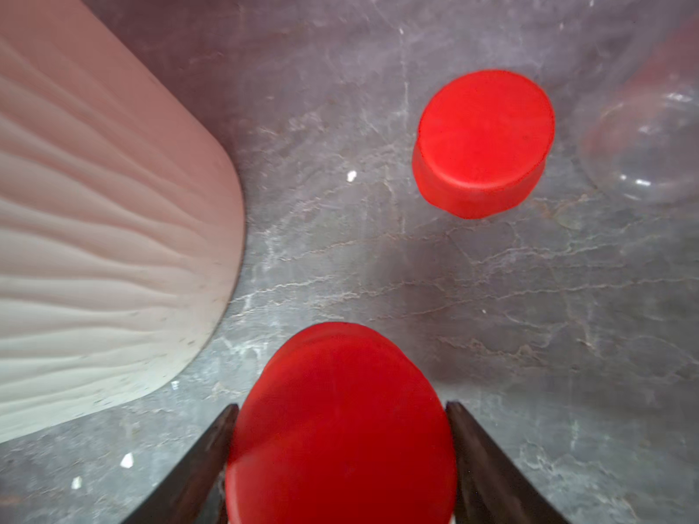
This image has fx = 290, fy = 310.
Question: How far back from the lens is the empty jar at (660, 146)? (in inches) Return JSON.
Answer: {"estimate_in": 6.0}

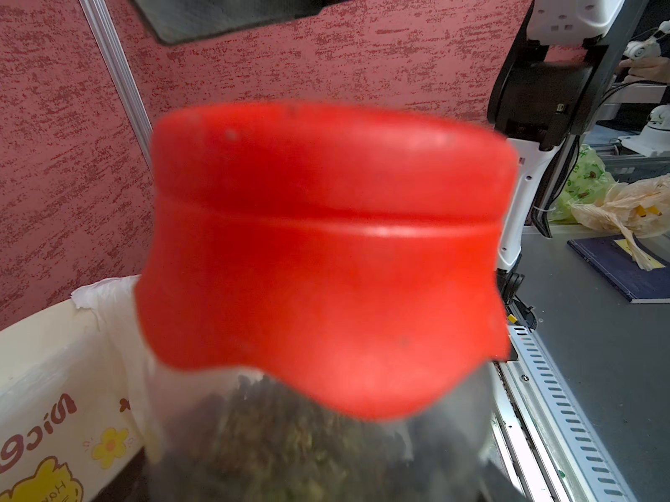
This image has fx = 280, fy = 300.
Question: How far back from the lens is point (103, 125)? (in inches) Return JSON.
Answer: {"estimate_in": 22.8}

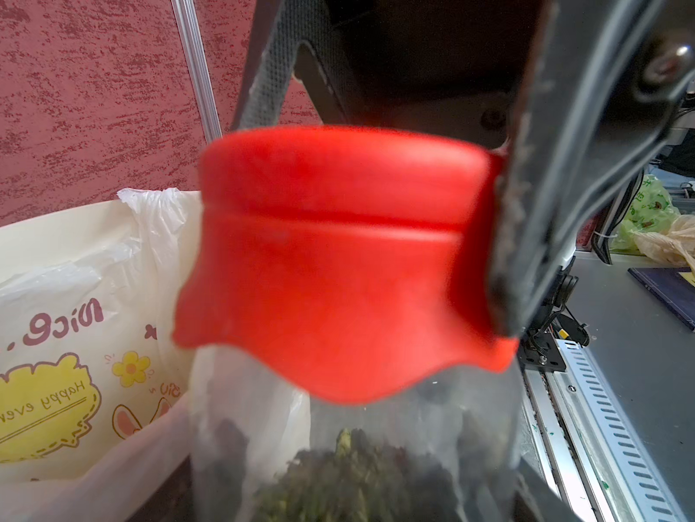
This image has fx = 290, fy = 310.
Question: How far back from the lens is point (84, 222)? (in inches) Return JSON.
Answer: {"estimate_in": 10.2}

